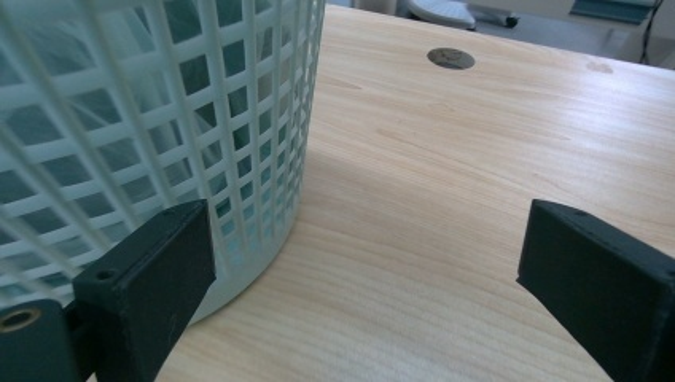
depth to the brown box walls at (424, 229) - Not in the image.
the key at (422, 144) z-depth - Not in view.
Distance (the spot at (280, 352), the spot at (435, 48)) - 344 millimetres.
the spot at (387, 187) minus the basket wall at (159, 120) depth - 140 millimetres.
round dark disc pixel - (451, 56)
